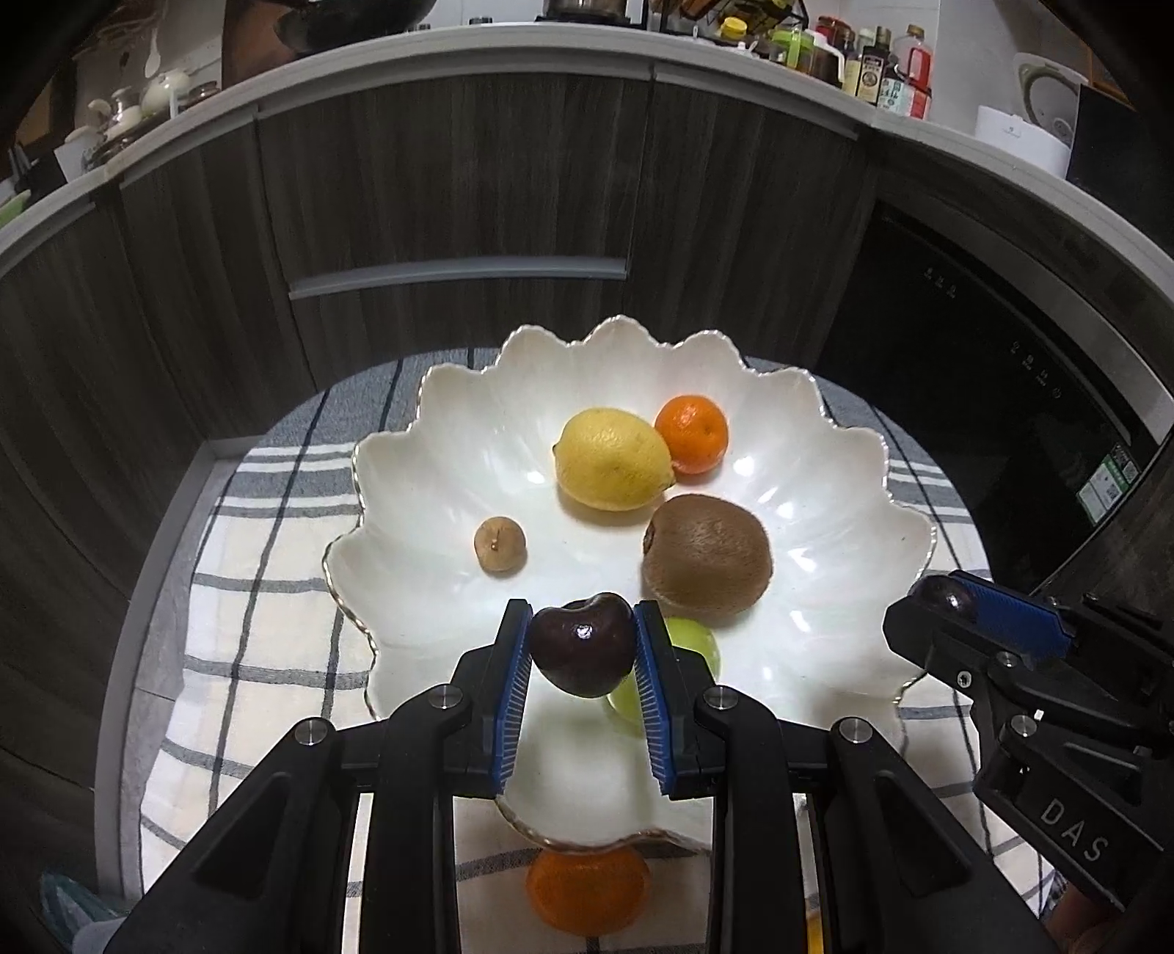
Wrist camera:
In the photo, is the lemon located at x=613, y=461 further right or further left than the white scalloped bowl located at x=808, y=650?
left
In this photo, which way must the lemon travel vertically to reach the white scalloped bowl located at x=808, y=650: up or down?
down
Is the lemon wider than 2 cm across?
yes
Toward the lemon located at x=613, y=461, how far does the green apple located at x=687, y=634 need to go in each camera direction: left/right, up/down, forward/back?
2.4 cm to the left, then 6.9 cm up, then 5.7 cm forward
